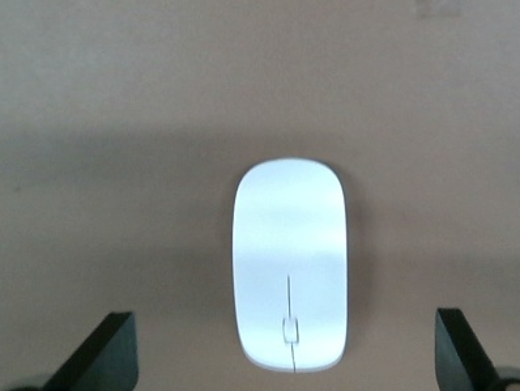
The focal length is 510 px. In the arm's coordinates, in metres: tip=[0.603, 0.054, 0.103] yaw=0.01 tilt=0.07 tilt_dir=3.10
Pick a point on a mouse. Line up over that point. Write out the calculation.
Mouse: pixel (290, 263)
Where the gripper would land: (315, 228)
Offset right in the image: about -0.014 m
Offset up in the image: about -0.019 m
Image right, in the arm's axes = (cos(yaw), sin(yaw)) = (cos(0.01), sin(0.01)) = (1.000, 0.010)
Image up, in the arm's axes = (-sin(yaw), cos(yaw)) = (-0.010, 1.000)
Move = offset right * image right + offset up * image up = -0.014 * (1.000, 0.010) + (-0.019) * (-0.010, 1.000) = (-0.014, -0.019) m
New position = tip + move = (0.603, 0.054) + (-0.014, -0.019) = (0.589, 0.035) m
Length of the move = sqrt((-0.014)^2 + (-0.019)^2) = 0.024 m
Already lined up (within 0.02 m)? 0.024 >= 0.02, so no
